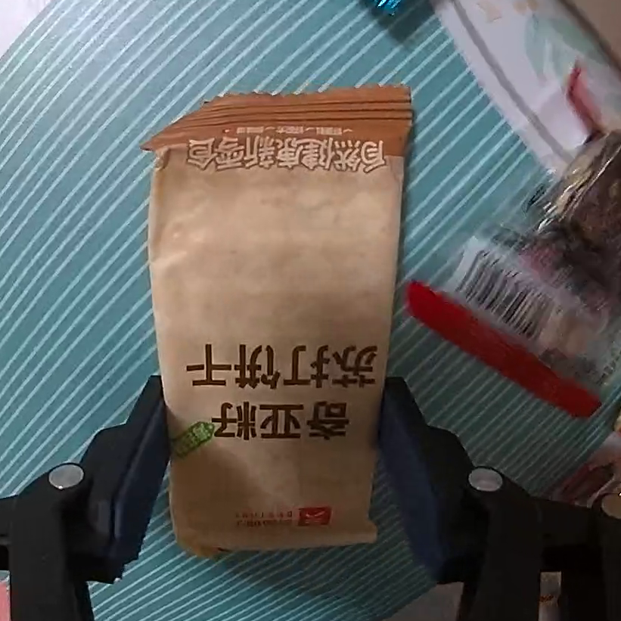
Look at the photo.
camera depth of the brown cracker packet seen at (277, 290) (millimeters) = 99
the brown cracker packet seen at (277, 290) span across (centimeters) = 5.3
